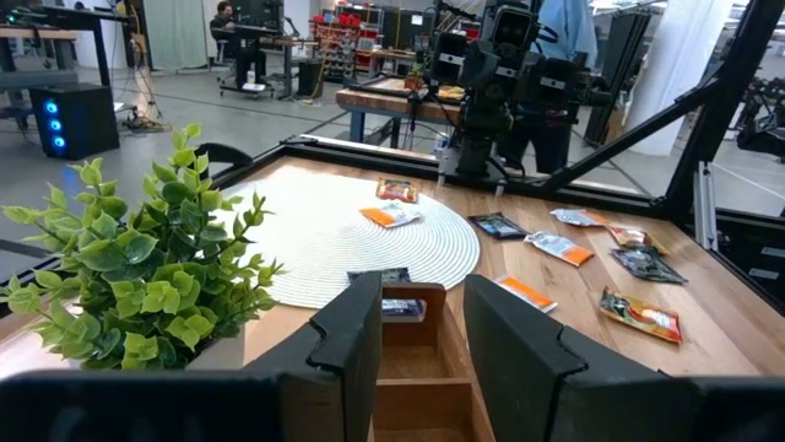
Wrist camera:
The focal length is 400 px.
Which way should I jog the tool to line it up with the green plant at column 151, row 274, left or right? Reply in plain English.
For the green plant at column 151, row 274, it's left.

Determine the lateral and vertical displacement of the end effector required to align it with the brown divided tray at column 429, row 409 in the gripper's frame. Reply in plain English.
Move 1.2 cm to the right and 14.8 cm down.

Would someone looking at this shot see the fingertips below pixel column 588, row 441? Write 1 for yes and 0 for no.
0.

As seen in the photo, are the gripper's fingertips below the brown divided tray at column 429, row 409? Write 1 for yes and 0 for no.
0.

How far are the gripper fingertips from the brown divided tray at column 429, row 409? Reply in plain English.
approx 18.3 cm

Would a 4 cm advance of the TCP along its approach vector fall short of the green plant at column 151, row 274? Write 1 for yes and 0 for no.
1

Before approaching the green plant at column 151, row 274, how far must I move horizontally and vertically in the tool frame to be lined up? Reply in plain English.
Aligning the claw with the green plant at column 151, row 274 in the gripper's frame takes 12.6 cm to the left and 3.1 cm down.

